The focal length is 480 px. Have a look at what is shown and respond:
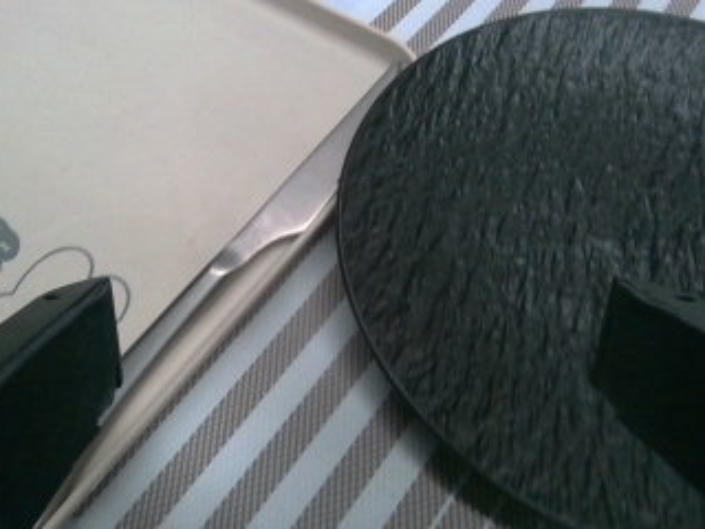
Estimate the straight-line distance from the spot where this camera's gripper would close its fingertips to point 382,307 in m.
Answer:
0.052

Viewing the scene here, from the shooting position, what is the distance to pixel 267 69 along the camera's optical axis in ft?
0.760

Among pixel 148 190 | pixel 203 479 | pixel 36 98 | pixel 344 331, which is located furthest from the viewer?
pixel 36 98

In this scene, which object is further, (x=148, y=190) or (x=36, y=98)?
(x=36, y=98)

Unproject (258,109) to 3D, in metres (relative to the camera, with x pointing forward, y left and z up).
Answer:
(0.222, 0.044, 0.073)

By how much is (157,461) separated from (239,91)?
0.545 feet

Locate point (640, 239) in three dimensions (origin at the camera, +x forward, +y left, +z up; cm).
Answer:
(18.5, -10.5, 0.9)

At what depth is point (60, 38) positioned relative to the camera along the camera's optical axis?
0.796 feet

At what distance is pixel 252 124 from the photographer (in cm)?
21.9

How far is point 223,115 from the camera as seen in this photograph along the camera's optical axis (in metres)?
0.221

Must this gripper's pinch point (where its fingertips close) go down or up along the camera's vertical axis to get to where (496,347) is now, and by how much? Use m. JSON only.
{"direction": "down", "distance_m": 0.021}

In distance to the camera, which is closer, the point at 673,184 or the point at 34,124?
the point at 673,184

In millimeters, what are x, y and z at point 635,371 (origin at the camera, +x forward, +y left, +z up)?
(86, -48, -18)

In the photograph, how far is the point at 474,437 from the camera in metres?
0.146

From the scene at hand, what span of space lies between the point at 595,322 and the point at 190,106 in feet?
0.636

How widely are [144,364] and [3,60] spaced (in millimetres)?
192

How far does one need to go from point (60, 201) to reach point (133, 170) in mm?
35

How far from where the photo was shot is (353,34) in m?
0.231

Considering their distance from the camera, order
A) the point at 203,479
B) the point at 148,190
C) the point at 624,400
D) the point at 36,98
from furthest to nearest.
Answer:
the point at 36,98
the point at 148,190
the point at 203,479
the point at 624,400

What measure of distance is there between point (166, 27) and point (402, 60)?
127 millimetres

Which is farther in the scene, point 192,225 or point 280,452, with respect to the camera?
point 192,225

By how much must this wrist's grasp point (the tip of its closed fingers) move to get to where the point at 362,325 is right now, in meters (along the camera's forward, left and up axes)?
(0.044, -0.004, -0.013)

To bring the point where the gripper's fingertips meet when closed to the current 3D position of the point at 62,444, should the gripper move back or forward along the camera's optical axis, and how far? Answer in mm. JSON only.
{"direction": "back", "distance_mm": 46}

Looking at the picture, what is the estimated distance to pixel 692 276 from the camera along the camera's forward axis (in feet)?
0.590

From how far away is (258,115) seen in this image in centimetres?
22.1

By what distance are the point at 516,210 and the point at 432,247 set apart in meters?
0.038

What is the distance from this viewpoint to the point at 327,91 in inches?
8.86
